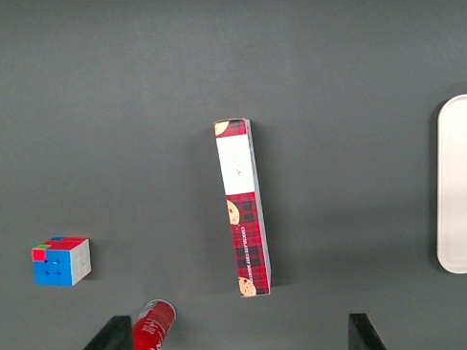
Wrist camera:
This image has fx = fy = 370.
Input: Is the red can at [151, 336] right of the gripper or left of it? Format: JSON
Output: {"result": "left"}
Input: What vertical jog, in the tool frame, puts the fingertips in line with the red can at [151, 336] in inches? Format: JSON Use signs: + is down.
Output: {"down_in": 7.3}
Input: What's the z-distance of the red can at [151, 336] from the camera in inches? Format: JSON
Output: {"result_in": 19.4}
